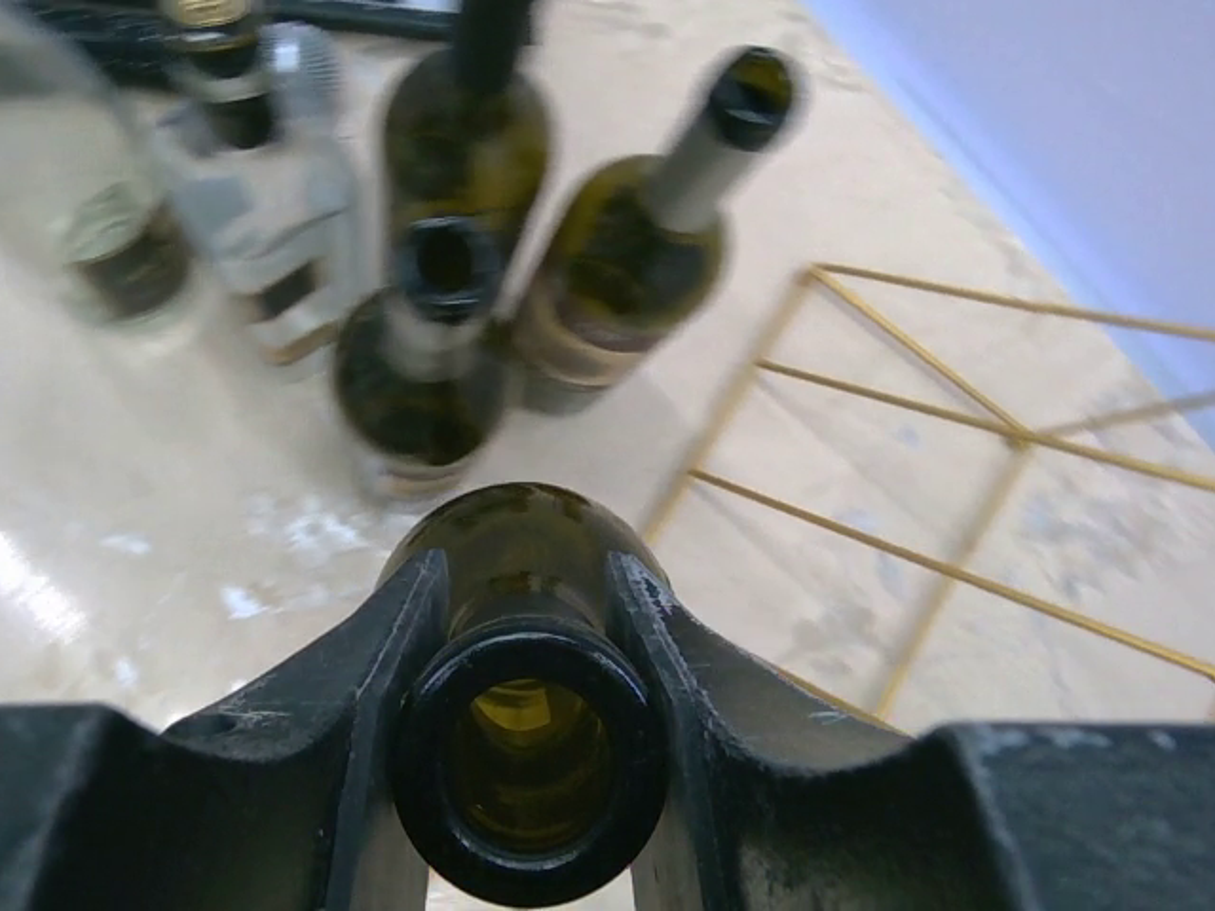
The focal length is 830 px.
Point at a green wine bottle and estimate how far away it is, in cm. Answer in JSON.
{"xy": [467, 141], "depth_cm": 30.2}
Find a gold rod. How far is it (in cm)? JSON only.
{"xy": [824, 522], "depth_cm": 53.4}
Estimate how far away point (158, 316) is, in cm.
47.8
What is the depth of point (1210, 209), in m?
0.52
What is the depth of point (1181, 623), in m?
0.58
